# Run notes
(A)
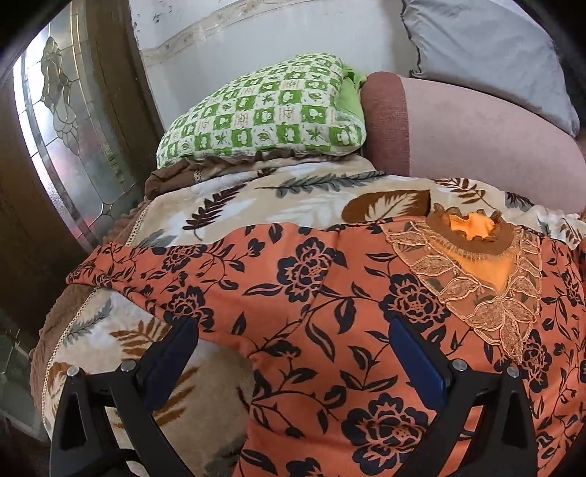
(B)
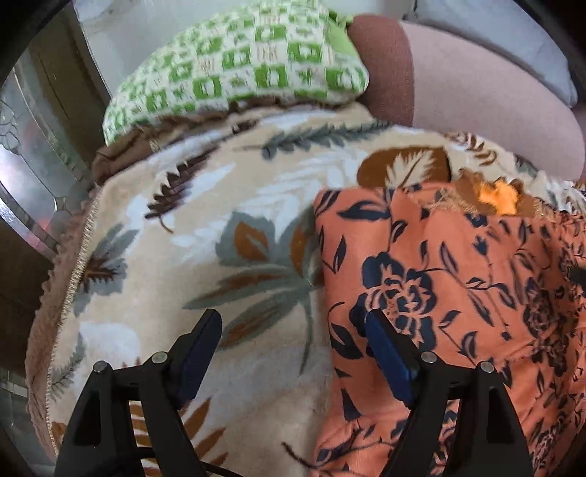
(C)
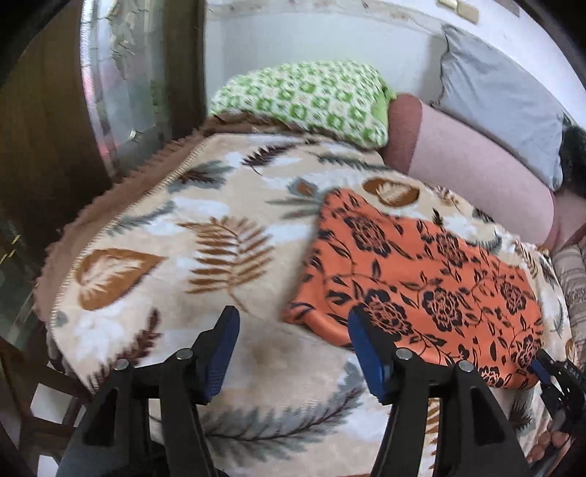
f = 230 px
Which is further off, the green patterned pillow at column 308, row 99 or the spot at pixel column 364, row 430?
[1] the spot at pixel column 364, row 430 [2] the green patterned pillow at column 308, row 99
[2]
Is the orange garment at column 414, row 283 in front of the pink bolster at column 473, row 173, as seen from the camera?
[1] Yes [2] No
[1]
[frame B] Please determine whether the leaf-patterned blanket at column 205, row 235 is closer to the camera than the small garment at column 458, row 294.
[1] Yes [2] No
[2]
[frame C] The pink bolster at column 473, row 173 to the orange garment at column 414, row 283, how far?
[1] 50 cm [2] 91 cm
[1]
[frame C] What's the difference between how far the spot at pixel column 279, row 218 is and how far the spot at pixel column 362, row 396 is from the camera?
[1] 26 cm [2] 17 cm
[2]
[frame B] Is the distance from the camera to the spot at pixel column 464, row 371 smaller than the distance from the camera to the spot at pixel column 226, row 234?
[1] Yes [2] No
[1]
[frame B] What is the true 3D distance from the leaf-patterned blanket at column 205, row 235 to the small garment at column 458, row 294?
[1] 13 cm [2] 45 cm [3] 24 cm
[3]
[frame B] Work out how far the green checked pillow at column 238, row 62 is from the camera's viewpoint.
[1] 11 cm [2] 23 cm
[2]
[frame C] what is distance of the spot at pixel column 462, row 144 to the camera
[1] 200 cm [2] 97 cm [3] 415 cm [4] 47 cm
[4]
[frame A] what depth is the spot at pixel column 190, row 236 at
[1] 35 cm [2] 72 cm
[1]
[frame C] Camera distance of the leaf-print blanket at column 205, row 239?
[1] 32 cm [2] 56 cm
[1]
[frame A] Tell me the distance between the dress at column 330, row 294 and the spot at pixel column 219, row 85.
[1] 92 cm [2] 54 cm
[1]
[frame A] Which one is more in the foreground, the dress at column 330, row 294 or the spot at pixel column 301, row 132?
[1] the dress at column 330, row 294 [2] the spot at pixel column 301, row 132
[1]
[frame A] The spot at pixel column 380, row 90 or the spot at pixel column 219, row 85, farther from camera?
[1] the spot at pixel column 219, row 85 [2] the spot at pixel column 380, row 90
[1]
